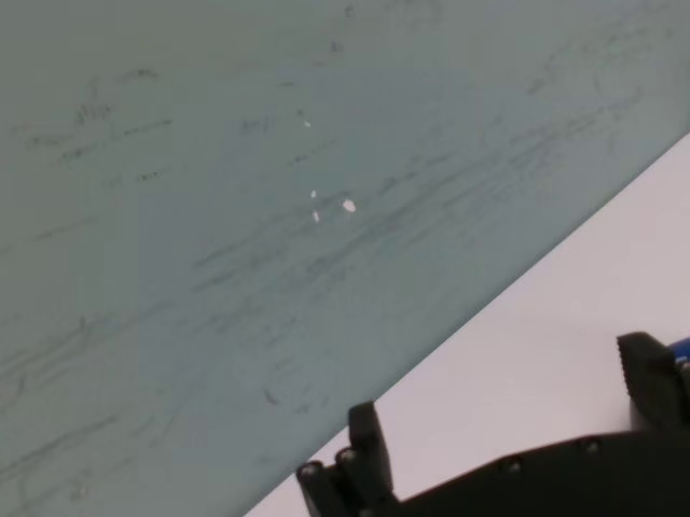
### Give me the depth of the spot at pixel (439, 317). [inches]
I'd say 18 inches.

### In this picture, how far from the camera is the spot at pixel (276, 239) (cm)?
Depth: 38 centimetres.

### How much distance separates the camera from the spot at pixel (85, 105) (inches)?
The camera is 12 inches from the spot at pixel (85, 105).

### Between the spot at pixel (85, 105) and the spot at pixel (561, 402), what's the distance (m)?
~0.29 metres

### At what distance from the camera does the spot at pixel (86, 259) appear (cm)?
Depth: 32 centimetres.

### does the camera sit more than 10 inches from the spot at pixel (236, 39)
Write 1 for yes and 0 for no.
1

